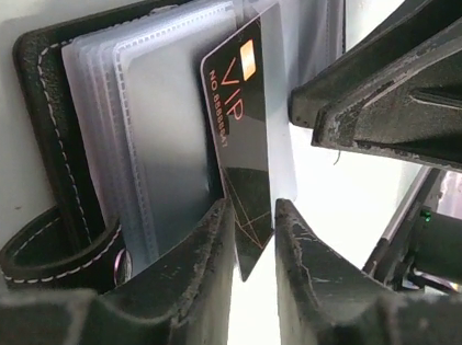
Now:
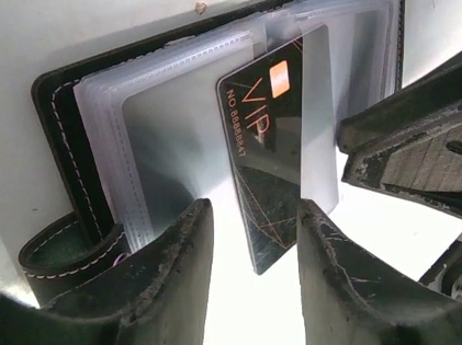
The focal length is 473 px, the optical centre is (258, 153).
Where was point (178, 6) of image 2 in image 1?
out of view
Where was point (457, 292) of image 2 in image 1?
[382, 284]
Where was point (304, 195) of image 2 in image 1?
[274, 190]
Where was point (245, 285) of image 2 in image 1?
hidden
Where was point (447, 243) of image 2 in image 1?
[375, 242]
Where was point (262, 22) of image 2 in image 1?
out of view
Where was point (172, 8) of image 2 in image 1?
out of view
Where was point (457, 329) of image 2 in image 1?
on the gripper
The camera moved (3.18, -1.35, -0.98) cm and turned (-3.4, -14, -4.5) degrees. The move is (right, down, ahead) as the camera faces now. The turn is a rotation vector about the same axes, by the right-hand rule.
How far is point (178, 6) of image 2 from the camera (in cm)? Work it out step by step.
In image 1: out of view, so can't triangulate
Depth: about 13.5 cm
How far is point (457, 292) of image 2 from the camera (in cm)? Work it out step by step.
In image 1: (382, 284)
Lens distortion: small
With the camera's turn undone = (382, 284) rotated by (3.4, 14, 4.5) degrees = (502, 280)
Shift in x = 502 - 457 = 45 px
Pixels from centre = 502 - 258 = 244 px
Depth = (focal length * move right - pixels from centre * move ahead) / shift = (473 * 3.18 - 244 * (-0.98)) / 45 = (1504.14 - (-239.12)) / 45 = 1743.26 / 45 = 38.7 cm
